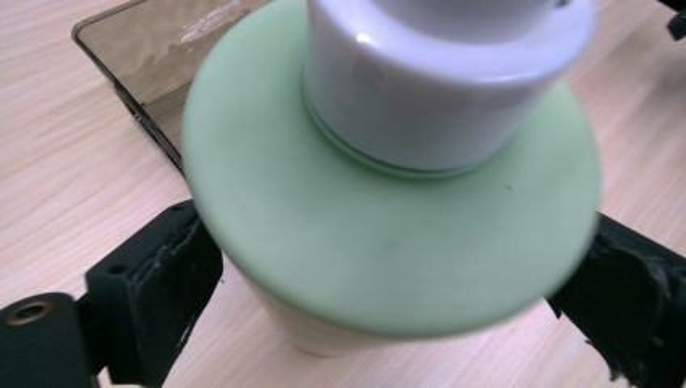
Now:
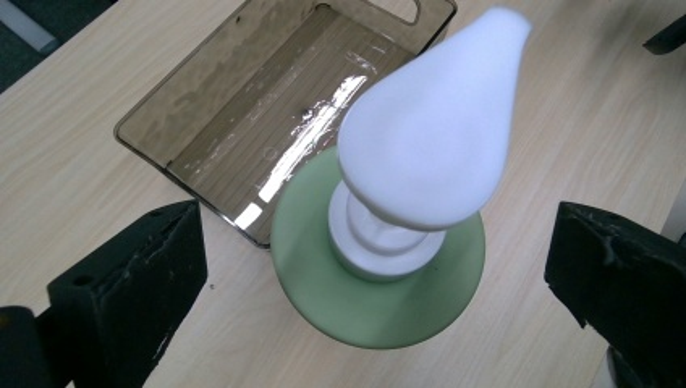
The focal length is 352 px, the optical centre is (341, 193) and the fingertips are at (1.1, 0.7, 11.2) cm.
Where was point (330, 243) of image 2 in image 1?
[303, 94]
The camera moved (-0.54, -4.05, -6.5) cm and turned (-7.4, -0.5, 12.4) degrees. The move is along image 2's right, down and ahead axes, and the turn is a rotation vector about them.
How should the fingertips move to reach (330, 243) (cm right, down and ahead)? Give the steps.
Same point in image 1: (303, 94)
Lens distortion: small
Without the rotation = (303, 94) rotated by (7.4, 0.5, -12.4) degrees = (278, 54)
Shift in y = 54 - 243 = -189 px
Pixels from centre = 54 - 193 = -139 px
Depth = (focal length * move down - pixels from centre * move ahead) / shift = (352 * (-4.05) - (-139) * (-6.5)) / (-189) = (-1425.6 - 903.5) / (-189) = -2329.1 / (-189) = 12.3 cm
Right of the camera = (x - centre x) * depth / focal length = (330 - 341) * 12.3 / 352 = -0.4 cm
Down from the camera = (y - centre y) * depth / focal length = (243 - 193) * 12.3 / 352 = 1.7 cm
From the fingertips = (right, down, depth) - fingertips = (-0.4, 1.7, 12.3) - (1.1, 0.7, 11.2) = (-1.5, 1.0, 1.1) cm
Between the fingers? maybe
